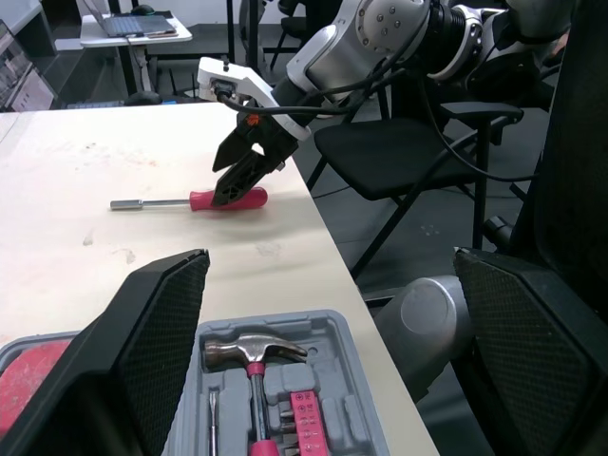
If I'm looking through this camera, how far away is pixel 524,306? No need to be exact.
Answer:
Looks like 7 cm.
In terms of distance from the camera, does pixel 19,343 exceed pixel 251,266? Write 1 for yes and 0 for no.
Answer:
0
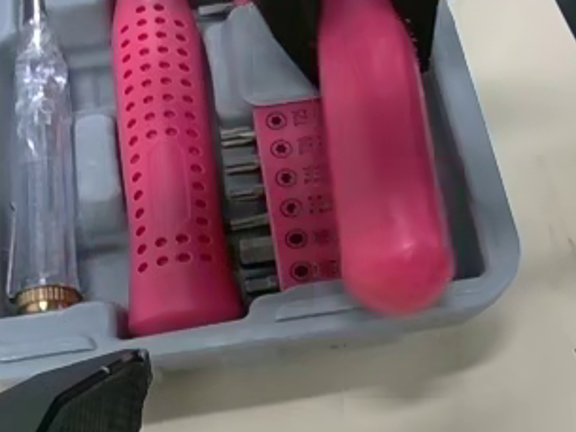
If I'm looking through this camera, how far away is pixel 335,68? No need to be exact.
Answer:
Looks like 15 cm.
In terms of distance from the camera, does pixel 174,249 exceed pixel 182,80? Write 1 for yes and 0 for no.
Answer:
0
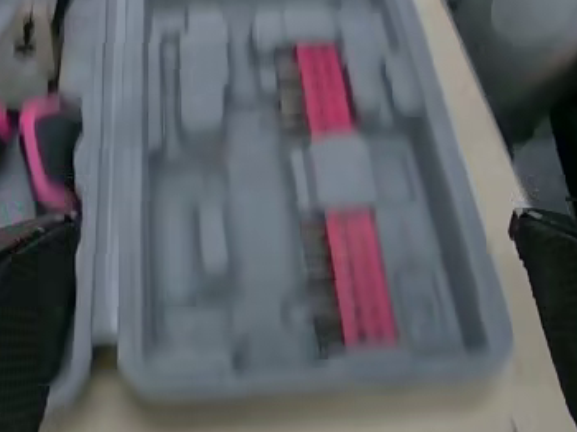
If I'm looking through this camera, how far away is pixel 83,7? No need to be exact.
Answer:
Looks like 27 cm.
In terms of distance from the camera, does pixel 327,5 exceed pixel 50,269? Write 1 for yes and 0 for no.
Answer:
1
